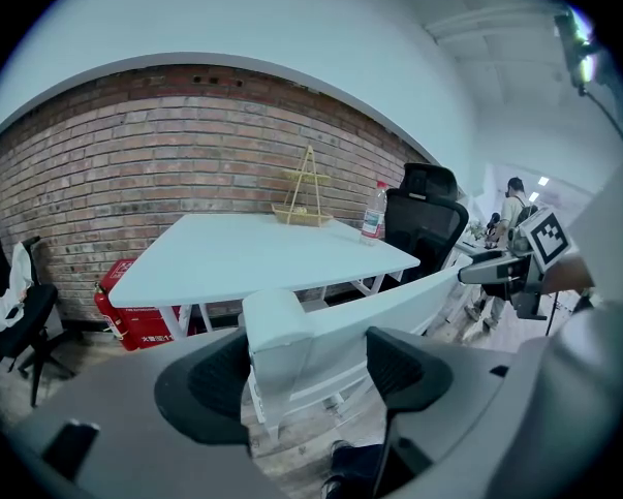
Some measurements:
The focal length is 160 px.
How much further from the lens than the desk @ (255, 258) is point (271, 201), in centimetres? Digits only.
43.4
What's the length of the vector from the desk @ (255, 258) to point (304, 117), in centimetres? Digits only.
76.5
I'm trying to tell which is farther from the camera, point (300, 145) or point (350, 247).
point (300, 145)
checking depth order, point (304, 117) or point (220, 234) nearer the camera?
point (220, 234)
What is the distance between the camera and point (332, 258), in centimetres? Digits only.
39.0
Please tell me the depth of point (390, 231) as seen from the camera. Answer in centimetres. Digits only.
95.4
